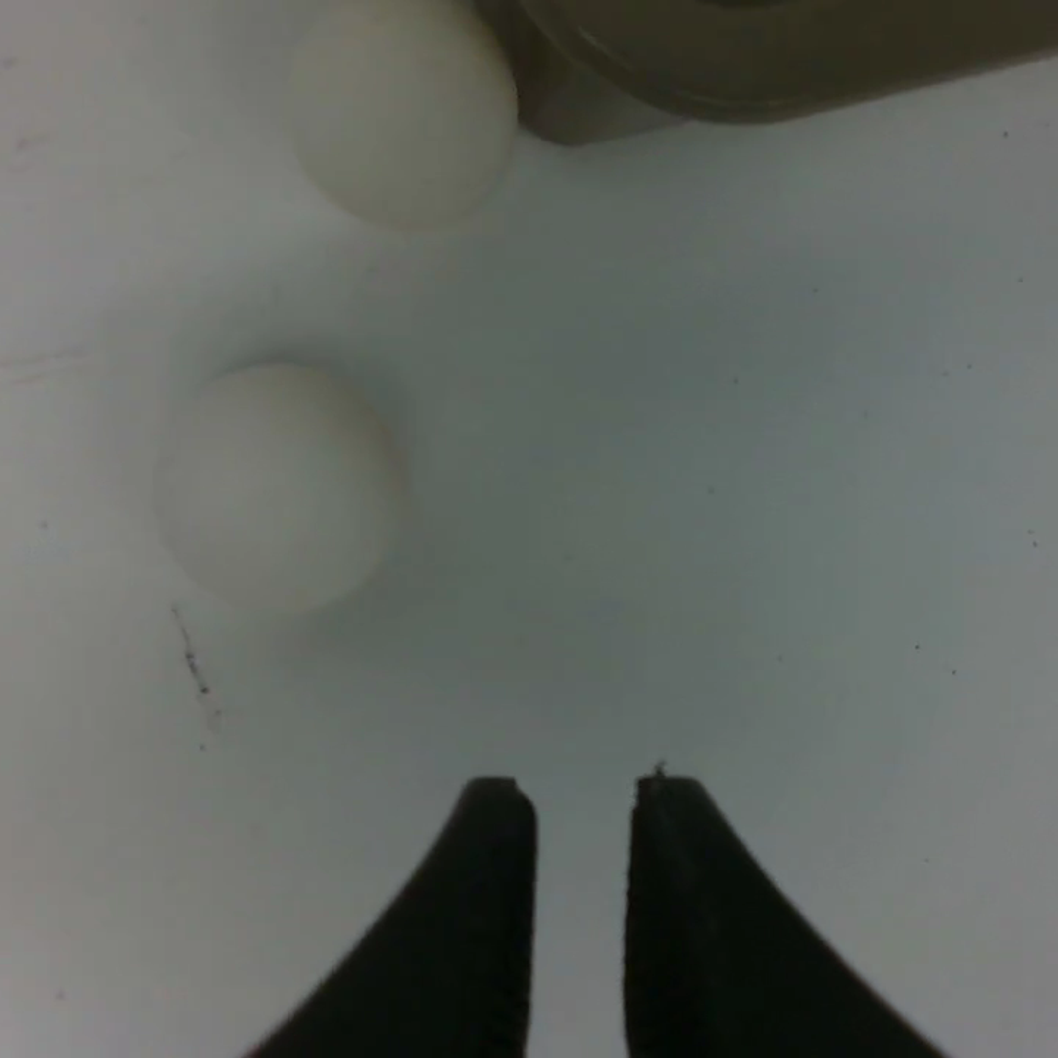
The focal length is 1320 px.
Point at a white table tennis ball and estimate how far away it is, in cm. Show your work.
Location: (406, 100)
Edge pixels: (288, 114), (516, 114)
Span in the image = 516 - 288 = 228 px
True span: about 3.9 cm
Depth = focal length * true span / span in the image = 1320 * 3.9 / 228 = 22.6 cm
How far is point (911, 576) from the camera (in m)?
0.274
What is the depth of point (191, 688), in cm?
22.6
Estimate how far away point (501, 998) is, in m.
0.084
